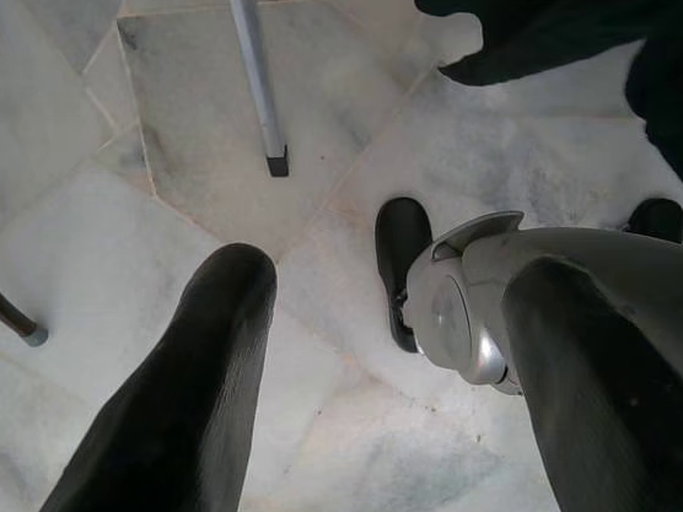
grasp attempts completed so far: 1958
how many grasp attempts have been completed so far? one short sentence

1958 grasp attempts have been completed so far.

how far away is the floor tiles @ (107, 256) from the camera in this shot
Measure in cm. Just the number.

61.0

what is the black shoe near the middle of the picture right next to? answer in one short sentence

the black shoe is next to a silver-grey rounded device.

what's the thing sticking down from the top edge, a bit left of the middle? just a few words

a grey metal leg with a black tip

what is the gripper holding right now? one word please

nothing

